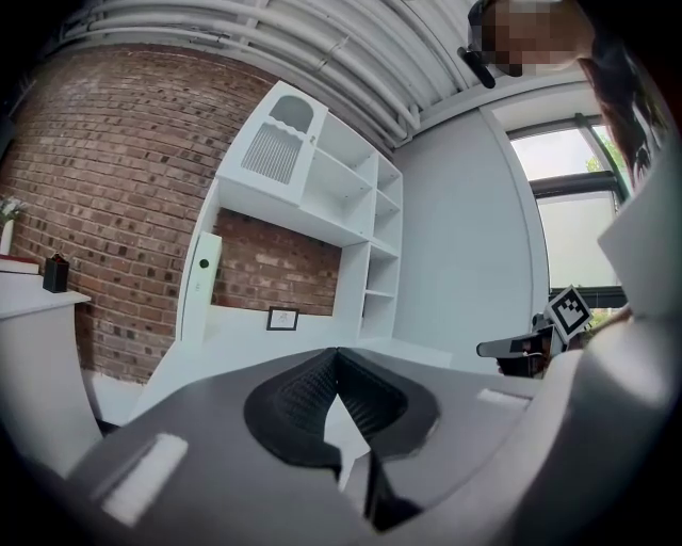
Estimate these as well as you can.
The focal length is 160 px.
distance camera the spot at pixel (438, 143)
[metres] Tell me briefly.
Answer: 1.208 m.
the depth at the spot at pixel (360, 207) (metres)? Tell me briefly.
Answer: It's about 0.914 m away.
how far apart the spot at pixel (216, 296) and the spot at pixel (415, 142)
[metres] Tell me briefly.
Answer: Estimated: 2.291 m.
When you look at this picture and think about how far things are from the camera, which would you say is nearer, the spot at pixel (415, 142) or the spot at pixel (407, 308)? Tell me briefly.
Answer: I'd say the spot at pixel (407, 308).
